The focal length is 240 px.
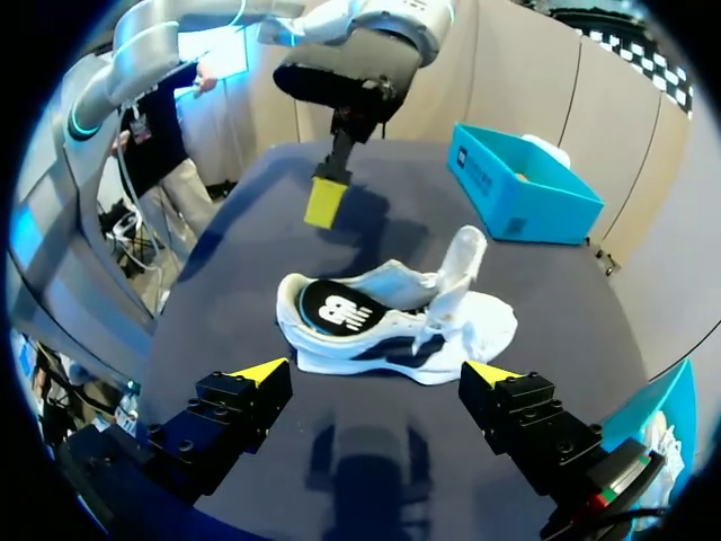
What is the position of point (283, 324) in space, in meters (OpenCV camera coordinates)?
(-0.092, 0.046, 0.218)

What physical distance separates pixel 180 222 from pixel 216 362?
1110 millimetres

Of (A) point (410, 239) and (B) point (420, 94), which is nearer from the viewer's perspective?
(A) point (410, 239)

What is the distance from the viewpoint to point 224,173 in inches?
73.38

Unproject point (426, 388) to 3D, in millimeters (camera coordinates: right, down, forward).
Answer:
(61, 135, 262)

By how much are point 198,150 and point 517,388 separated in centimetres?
272.0

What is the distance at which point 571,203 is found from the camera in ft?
1.157

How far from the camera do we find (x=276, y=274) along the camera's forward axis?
0.369 metres

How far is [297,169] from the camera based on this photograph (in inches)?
24.53

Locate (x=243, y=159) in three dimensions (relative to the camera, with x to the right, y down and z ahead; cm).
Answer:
(-125.3, -111.3, 178.5)

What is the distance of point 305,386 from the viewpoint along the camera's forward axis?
0.260 metres

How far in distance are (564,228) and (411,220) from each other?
14.31 inches

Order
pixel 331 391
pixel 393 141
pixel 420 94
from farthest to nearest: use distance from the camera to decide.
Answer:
1. pixel 420 94
2. pixel 393 141
3. pixel 331 391

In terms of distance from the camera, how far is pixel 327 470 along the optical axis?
0.195 meters

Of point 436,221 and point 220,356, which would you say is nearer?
point 220,356

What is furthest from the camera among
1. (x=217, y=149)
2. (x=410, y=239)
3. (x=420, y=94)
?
(x=217, y=149)

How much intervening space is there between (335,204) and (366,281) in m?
0.104

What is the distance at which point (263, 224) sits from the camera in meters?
0.452

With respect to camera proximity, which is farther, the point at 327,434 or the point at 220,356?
the point at 220,356

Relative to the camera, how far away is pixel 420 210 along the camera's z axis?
0.490m

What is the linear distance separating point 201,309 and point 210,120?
2.189 meters

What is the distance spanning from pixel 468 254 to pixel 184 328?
16.61 inches

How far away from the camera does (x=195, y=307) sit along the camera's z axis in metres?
0.319
